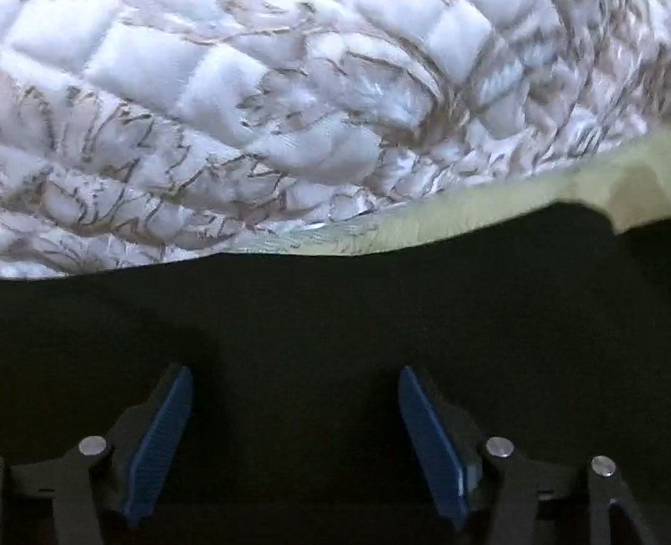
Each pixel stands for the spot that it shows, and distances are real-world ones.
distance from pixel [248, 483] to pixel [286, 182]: 114 mm
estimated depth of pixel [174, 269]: 141 mm
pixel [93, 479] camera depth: 59 mm
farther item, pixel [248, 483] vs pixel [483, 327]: pixel [483, 327]
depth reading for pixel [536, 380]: 121 mm
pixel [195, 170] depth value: 137 mm
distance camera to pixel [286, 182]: 155 mm
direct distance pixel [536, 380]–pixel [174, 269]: 143 mm
